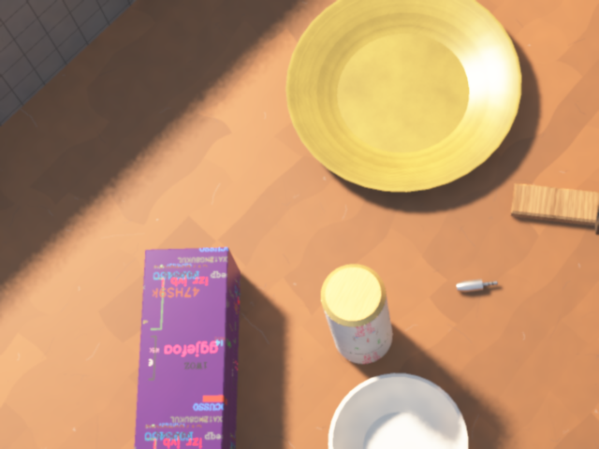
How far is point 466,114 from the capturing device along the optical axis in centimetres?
117.2

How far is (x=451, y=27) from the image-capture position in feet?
3.937

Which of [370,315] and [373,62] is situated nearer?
[370,315]

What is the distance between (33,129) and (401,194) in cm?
37.4

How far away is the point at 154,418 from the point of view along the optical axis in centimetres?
103.6

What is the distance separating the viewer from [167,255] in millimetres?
1086

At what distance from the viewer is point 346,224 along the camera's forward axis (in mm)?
1152

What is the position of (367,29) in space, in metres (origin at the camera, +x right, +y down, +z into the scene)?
(0.067, -0.193, 1.212)

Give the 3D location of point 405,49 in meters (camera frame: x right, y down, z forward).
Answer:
(0.105, -0.173, 1.204)

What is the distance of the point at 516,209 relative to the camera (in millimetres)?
1126

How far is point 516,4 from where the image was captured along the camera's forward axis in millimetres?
1212

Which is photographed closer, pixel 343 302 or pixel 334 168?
pixel 343 302

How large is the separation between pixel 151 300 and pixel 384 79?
1.058ft

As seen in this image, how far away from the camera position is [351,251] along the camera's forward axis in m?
1.143

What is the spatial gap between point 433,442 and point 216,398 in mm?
195

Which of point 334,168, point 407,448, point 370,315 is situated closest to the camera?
point 370,315

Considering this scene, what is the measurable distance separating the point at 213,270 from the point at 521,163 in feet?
1.021
